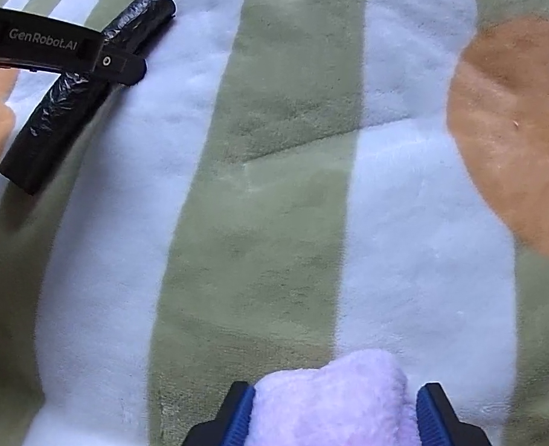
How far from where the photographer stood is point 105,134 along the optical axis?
0.188 metres

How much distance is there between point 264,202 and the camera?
154 millimetres

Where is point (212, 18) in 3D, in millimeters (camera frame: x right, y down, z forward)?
(-43, -130, 206)

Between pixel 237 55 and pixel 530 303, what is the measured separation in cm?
18.5

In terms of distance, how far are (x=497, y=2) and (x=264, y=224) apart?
7.56 inches

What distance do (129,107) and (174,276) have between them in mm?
107

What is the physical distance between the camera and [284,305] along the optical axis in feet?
0.436

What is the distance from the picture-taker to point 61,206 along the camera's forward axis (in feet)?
0.575

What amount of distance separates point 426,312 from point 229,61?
16.1 cm

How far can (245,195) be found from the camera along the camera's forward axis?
0.158 meters

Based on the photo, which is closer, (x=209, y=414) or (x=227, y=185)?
(x=209, y=414)

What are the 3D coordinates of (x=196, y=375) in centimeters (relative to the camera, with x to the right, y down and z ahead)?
(-3.1, 5.6, 13.1)

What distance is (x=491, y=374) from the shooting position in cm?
10.5

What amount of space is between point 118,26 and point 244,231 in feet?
0.561

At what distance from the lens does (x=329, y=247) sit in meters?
0.139

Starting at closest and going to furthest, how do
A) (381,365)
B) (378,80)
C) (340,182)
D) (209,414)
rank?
(381,365) < (209,414) < (340,182) < (378,80)

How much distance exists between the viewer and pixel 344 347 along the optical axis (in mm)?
123

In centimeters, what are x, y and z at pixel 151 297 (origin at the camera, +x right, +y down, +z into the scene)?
(-5.2, 2.8, 14.6)

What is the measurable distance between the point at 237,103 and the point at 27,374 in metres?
0.175

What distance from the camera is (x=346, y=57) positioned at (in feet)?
0.583

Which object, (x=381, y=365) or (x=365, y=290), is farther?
(x=365, y=290)

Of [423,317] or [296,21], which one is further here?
[296,21]

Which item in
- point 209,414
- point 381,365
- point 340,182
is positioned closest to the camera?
point 381,365
